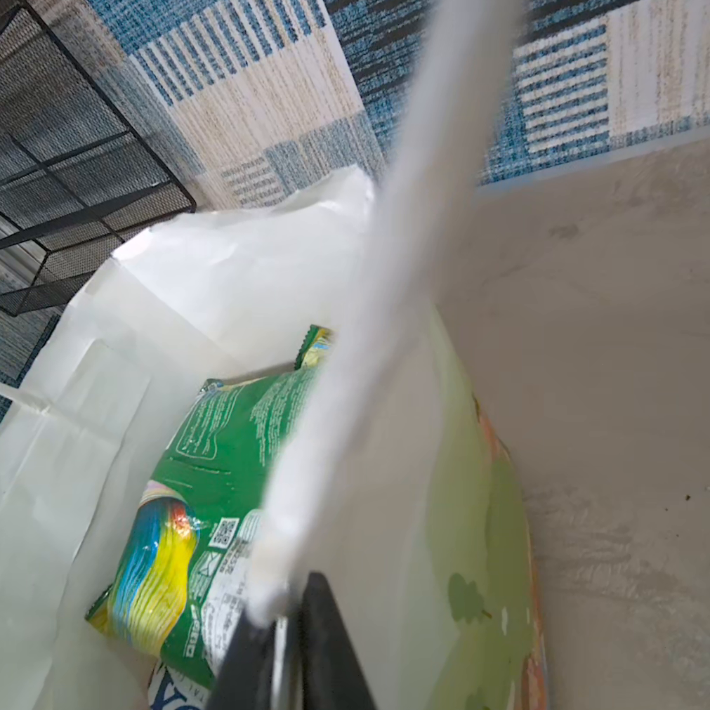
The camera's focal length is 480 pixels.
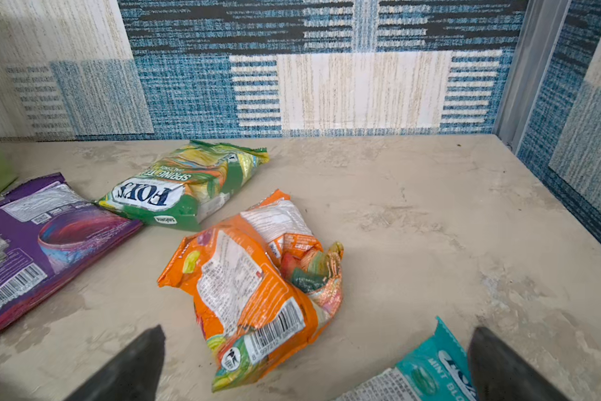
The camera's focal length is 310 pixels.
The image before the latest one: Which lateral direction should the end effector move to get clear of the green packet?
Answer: right
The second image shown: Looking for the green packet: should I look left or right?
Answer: left
